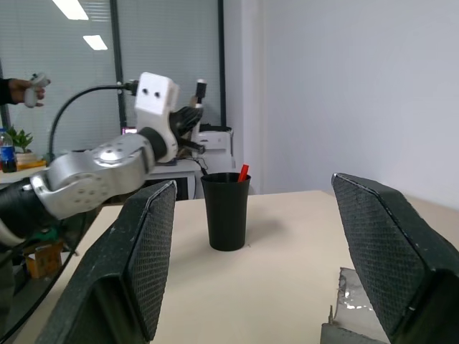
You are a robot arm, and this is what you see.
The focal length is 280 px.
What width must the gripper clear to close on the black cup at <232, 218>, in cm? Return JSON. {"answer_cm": 6.2}
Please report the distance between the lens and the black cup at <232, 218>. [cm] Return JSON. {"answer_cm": 43.7}
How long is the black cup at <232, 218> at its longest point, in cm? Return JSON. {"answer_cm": 13.1}
